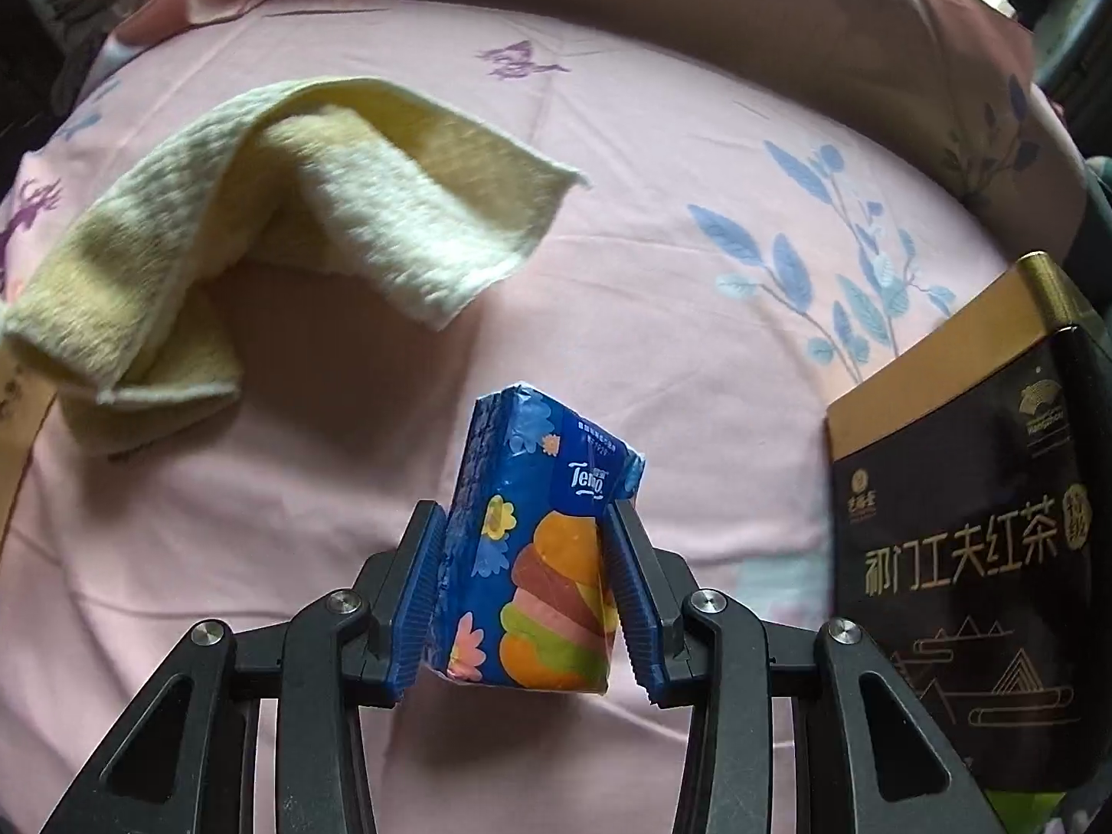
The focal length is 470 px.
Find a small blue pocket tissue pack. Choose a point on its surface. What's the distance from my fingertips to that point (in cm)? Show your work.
Where the fingertips would meet: pixel (527, 521), depth ≈ 12.9 cm
Small blue pocket tissue pack: pixel (525, 611), depth ≈ 9.8 cm
Ahead = object depth - fingertip depth = 9.8 - 12.9 = -3.1 cm
Right of the fingertips ≈ -0.1 cm
Down from the fingertips ≈ 1.3 cm
Straight-line distance = √(ahead² + right² + down²) = √((-3.1)² + (-0.1)² + 1.3²) = 3.4 cm
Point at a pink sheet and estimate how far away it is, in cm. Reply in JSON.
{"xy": [644, 314], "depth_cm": 17.8}
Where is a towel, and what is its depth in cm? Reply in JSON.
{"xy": [359, 175], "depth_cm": 12.2}
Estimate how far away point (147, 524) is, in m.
0.120
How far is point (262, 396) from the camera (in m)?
0.145
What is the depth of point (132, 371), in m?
0.115
